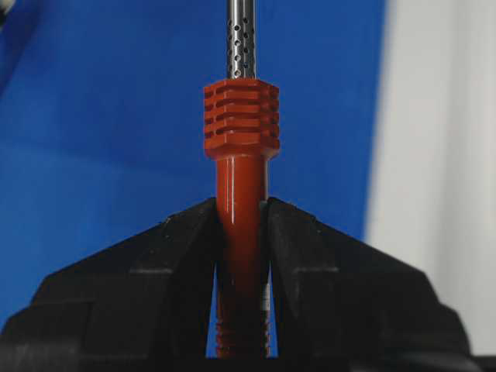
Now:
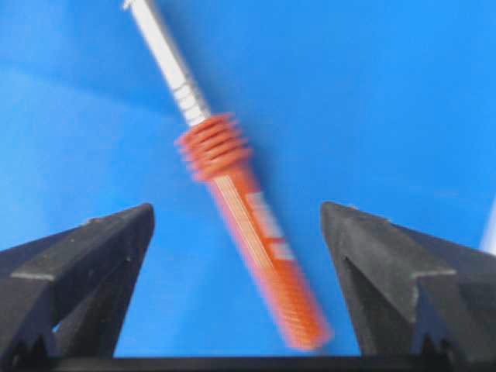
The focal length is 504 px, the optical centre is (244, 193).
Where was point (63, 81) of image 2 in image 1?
[63, 148]
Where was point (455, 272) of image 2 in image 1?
on the gripper
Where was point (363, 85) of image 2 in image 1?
hidden
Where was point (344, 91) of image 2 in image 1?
hidden
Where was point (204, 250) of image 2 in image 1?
hidden
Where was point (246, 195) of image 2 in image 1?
moved
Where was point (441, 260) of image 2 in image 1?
on the gripper
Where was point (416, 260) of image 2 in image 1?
on the gripper
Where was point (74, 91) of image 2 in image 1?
[70, 154]
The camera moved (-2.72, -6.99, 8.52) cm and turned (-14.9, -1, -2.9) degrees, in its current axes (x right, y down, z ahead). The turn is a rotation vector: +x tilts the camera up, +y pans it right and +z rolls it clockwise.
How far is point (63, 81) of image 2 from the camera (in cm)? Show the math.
Same point in image 1: (63, 148)
Lens distortion: small
Without the rotation = (63, 148) rotated by (14.9, 1, 2.9) degrees = (68, 1)
Shift in y = 1 - 81 = -80 px
Pixels from centre = 1 - 193 = -192 px
Depth = (focal length * move down - pixels from centre * move ahead) / shift = (504 * (-6.99) - (-192) * 8.52) / (-80) = (-3522.96 - (-1635.84)) / (-80) = -1887.12 / (-80) = 23.6 cm
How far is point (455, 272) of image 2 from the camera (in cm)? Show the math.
Same point in image 1: it moves with the camera, so can't triangulate
Depth by eye ~ 8.9 cm
